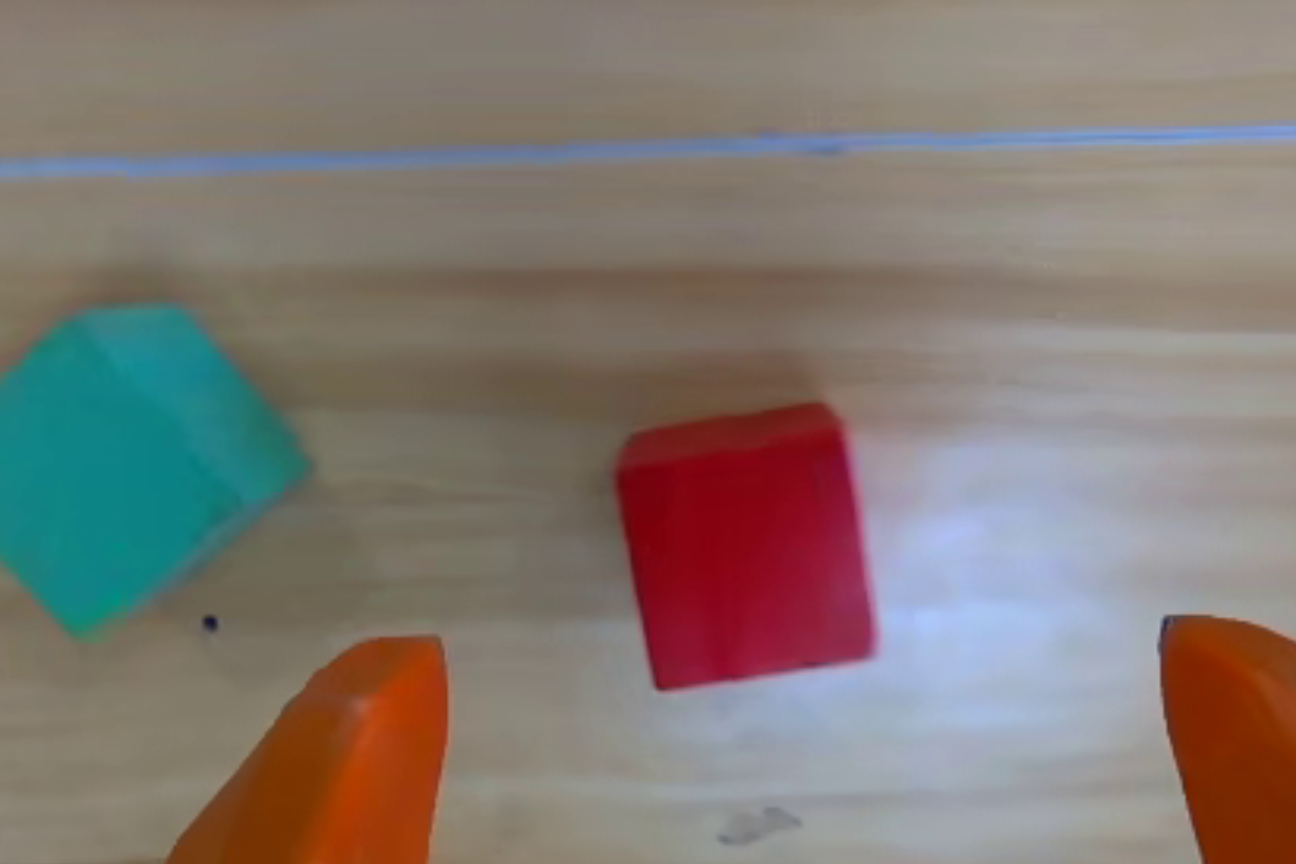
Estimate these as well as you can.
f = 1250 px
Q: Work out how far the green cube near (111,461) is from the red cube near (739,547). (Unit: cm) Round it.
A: 11
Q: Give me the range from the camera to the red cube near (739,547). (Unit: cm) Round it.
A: 21
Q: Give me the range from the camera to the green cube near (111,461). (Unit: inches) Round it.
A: 8
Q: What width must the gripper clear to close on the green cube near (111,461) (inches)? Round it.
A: 2
